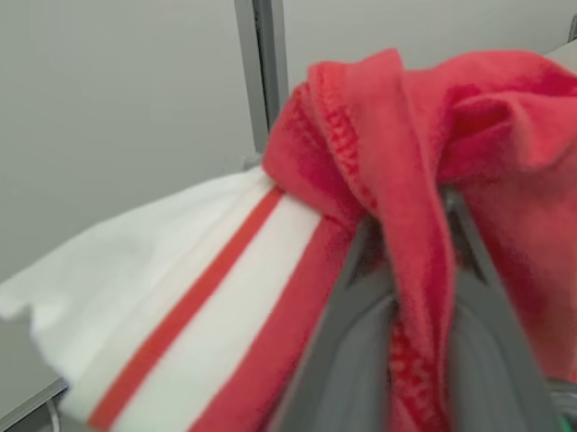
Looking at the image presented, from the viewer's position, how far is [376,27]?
834 mm

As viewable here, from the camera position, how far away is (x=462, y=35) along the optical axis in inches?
39.79

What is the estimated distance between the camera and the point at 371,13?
813 mm

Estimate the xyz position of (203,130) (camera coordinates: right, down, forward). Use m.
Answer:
(-0.104, -0.110, 0.713)

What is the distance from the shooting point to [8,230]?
2.009 ft

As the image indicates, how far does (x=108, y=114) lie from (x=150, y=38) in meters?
0.092

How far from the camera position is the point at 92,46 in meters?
0.577

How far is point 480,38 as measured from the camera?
41.76 inches

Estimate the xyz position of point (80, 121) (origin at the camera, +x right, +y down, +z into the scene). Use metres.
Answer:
(-0.209, -0.099, 0.607)

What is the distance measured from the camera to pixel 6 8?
514mm

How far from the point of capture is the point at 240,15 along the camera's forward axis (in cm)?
67.2

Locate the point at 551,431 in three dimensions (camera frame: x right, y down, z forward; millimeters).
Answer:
(30, 25, 58)

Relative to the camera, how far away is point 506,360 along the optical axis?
68mm
